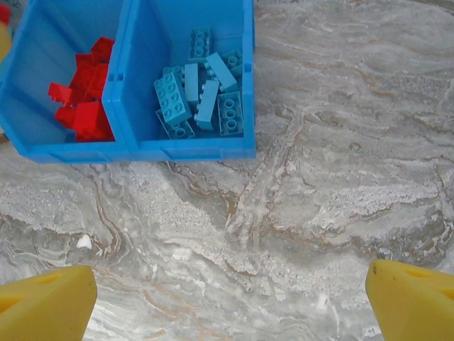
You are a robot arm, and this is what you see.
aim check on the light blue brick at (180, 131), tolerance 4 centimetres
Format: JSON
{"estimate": false}
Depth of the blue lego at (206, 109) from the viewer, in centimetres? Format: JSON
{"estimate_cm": 36.7}
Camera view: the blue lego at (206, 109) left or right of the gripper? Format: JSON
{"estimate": "left"}
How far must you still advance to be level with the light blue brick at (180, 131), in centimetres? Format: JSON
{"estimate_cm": 29.4}
